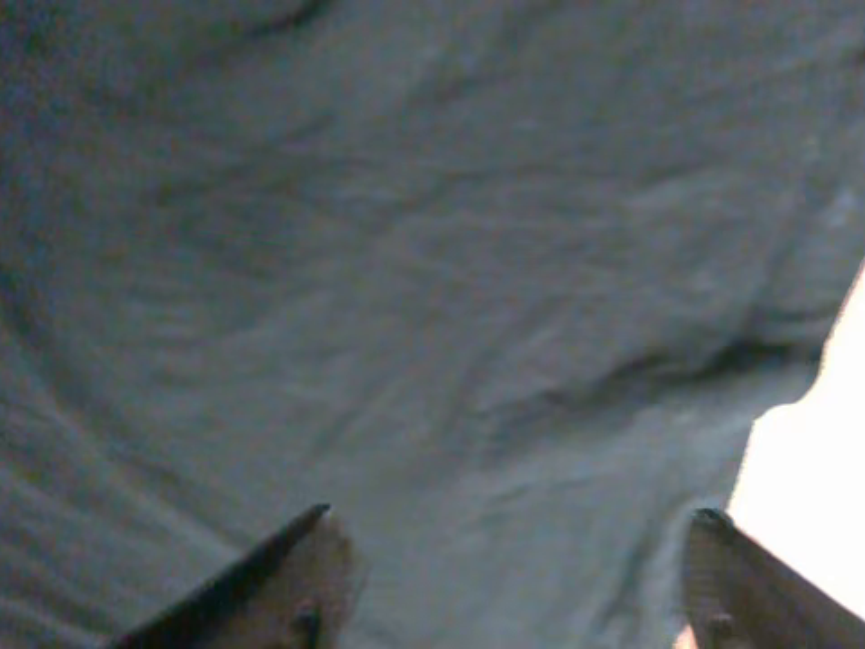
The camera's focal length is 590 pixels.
the black fabric at pixel (402, 260) side relative to gripper (left/right): left
remaining stroke from the fingertips to the black fabric at pixel (402, 260) (centimetres): 15.1
